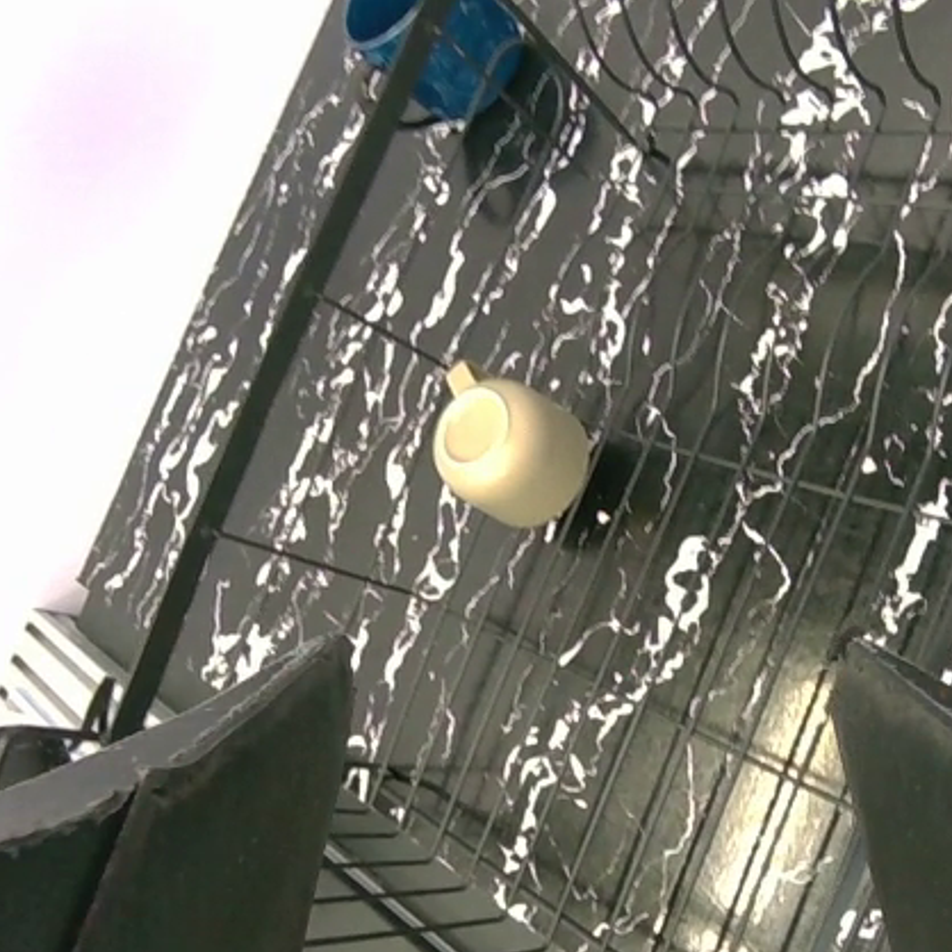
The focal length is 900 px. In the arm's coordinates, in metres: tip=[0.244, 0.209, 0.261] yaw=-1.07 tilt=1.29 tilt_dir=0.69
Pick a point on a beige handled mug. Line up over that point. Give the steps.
Beige handled mug: pixel (509, 449)
Spot straight below the gripper: (939, 785)
Offset right in the picture ~ -0.148 m
Offset up in the picture ~ 0.148 m
Picture right, in the arm's axes = (cos(yaw), sin(yaw)) = (cos(-1.07), sin(-1.07)) = (0.480, -0.877)
Picture up, in the arm's axes = (-sin(yaw), cos(yaw)) = (0.877, 0.480)
Move = offset right * picture right + offset up * picture up = -0.148 * (0.480, -0.877) + 0.148 * (0.877, 0.480) = (0.059, 0.201) m
Goal = tip + move = (0.244, 0.209) + (0.059, 0.201) = (0.303, 0.410) m
Distance to move = sqrt(0.059**2 + 0.201**2) = 0.209 m
Lined up before the move (within 0.02 m)? 0.209 >= 0.02, so no
